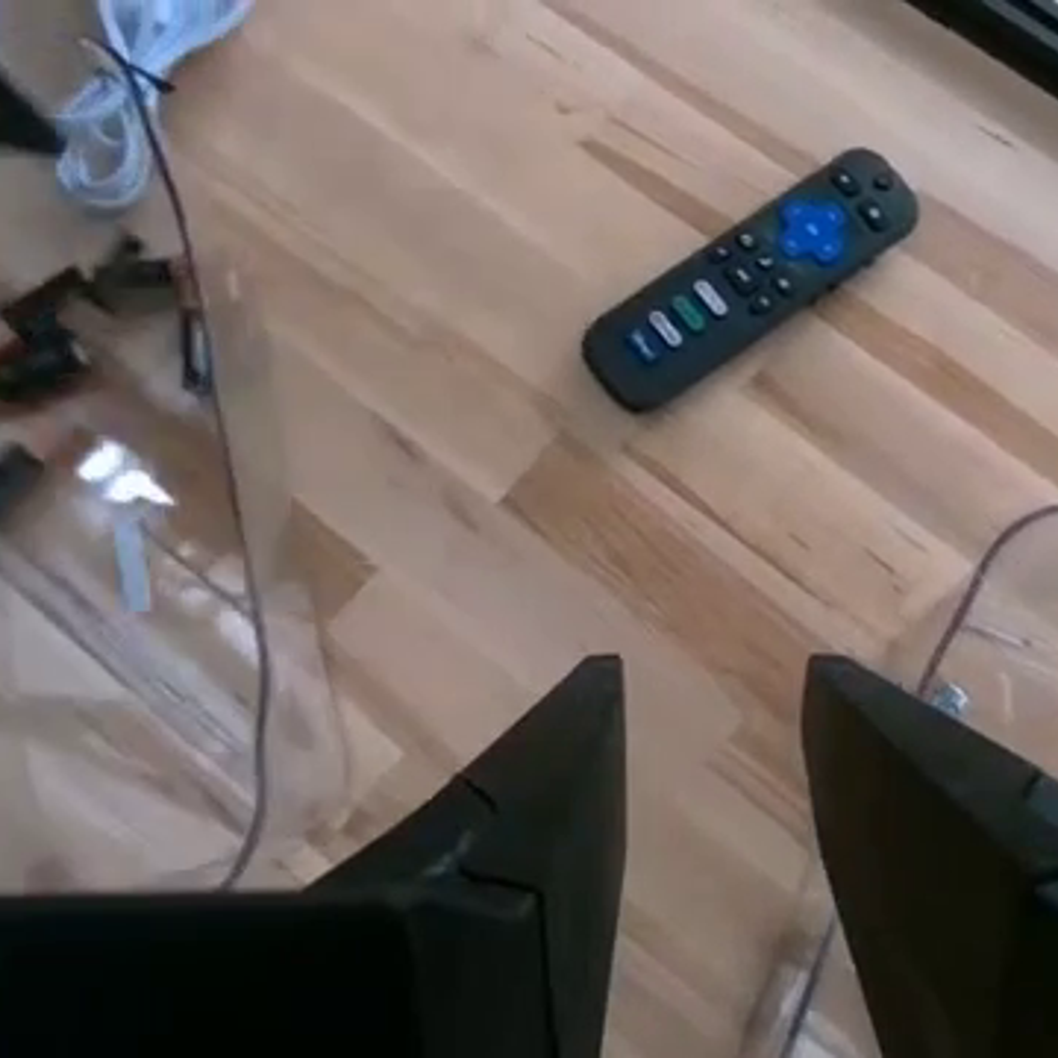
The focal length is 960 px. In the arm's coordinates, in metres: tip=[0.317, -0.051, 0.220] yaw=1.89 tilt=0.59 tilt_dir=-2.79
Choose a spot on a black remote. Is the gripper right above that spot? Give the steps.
Black remote: pixel (727, 295)
Going straight down, the gripper lands at: (682, 733)
Gap right in the image ≈ 0.017 m
Gap up in the image ≈ 0.158 m
Image right, in the arm's axes = (cos(yaw), sin(yaw)) = (cos(1.89), sin(1.89)) = (-0.314, 0.949)
Image up, in the arm's axes = (-sin(yaw), cos(yaw)) = (-0.949, -0.314)
Move = gap right × image right + gap up × image up = 0.017 × (-0.314, 0.949) + 0.158 × (-0.949, -0.314) = (-0.155, -0.033) m
Goal = tip + move = (0.317, -0.051) + (-0.155, -0.033) = (0.162, -0.084) m
Distance to move = √((-0.155)² + (-0.033)²) = 0.158 m
Lined up (within 0.02 m)? 0.158 ≥ 0.02, so no
